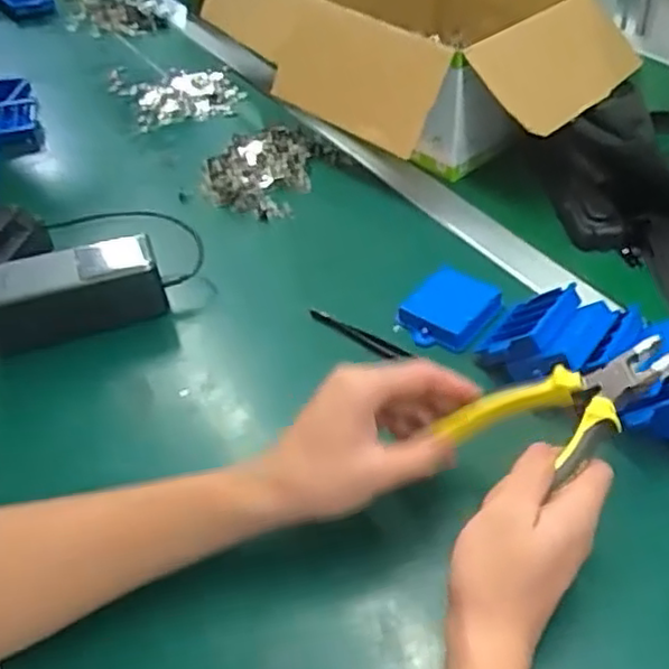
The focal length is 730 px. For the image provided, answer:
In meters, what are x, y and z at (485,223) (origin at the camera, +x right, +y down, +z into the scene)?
(0.143, -0.104, 0.676)

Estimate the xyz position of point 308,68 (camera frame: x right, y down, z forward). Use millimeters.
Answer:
(-26, -294, 821)

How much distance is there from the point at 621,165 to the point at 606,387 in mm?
296

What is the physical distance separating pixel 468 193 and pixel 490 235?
0.239ft

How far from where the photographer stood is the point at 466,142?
72.5cm

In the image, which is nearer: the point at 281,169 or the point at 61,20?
the point at 281,169

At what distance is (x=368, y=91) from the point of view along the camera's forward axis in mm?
807

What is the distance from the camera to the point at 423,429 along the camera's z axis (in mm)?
433

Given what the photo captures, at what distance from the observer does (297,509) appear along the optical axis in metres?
0.404

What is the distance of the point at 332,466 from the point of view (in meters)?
0.399

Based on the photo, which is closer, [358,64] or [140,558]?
[140,558]

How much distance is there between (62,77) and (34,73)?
0.155ft

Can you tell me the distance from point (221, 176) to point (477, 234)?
260mm

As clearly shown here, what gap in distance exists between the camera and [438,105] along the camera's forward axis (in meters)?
0.694

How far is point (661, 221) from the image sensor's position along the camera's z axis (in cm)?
61.8

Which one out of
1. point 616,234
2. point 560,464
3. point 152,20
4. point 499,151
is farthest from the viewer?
point 152,20

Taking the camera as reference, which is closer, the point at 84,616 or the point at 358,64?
the point at 84,616

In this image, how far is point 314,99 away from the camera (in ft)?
2.810

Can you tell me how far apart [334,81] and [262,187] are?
0.172 m

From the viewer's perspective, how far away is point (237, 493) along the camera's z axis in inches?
15.77

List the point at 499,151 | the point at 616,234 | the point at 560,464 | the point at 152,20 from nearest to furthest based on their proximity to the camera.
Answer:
the point at 560,464 → the point at 616,234 → the point at 499,151 → the point at 152,20

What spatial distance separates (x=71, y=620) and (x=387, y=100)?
0.605m

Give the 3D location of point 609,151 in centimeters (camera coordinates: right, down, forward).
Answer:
(24.4, -16.2, 63.0)
